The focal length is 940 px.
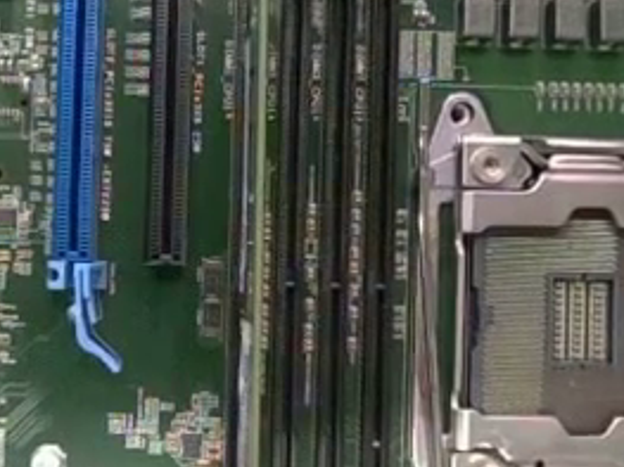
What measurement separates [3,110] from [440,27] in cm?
10.3

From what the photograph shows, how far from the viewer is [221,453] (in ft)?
0.699

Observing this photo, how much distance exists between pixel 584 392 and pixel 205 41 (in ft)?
0.389

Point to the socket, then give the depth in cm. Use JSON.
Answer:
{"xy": [589, 318], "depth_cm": 22.2}

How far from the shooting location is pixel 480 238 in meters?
0.218

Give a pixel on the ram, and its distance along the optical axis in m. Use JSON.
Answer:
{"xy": [255, 224], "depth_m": 0.213}

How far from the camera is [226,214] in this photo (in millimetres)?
215

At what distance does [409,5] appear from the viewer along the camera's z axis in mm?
221

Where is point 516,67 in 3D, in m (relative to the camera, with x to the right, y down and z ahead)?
(0.047, -0.039, 0.224)

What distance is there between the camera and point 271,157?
21.6 centimetres

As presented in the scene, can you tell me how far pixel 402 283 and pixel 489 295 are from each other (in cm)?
2.0

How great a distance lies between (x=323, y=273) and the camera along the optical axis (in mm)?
216

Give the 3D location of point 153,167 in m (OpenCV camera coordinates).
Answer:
(-0.036, -0.015, 0.211)

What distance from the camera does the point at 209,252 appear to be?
214mm

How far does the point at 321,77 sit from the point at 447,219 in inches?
1.72

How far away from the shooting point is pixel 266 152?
0.707ft
